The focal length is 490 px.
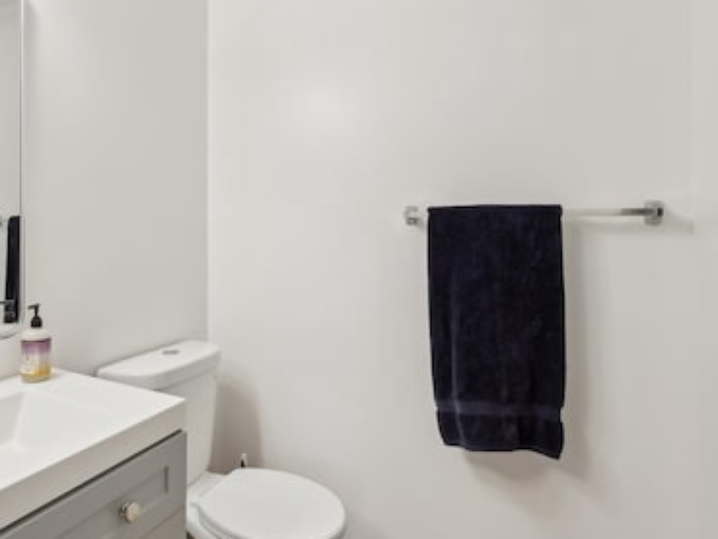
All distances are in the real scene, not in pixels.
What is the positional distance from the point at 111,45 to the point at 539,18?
1.23 metres

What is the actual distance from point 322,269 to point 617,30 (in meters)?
1.04

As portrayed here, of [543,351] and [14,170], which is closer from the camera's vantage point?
[14,170]

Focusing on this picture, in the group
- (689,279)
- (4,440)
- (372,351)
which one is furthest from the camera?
(372,351)

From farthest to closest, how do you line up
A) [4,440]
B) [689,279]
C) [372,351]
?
[372,351]
[689,279]
[4,440]

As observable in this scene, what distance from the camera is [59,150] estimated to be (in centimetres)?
116

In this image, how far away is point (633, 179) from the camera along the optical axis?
1.39 metres

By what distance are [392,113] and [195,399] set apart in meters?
1.09

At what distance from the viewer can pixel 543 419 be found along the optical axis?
4.69 ft

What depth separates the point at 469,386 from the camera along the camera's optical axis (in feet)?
4.81

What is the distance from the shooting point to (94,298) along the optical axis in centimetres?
130

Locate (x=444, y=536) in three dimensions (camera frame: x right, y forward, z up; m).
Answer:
(0.23, 1.60, -0.79)

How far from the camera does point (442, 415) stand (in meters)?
1.50

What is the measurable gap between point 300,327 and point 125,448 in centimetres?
88

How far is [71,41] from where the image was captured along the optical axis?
1.17 metres

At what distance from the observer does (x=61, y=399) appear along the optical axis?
98 centimetres

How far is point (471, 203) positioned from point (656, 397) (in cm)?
66

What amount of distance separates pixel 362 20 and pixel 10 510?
1.55m

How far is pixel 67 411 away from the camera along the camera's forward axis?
96 centimetres

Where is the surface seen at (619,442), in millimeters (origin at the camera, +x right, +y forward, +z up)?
(638, 1449, -432)

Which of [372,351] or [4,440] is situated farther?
[372,351]

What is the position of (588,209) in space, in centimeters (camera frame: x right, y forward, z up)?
(58, 141, 17)
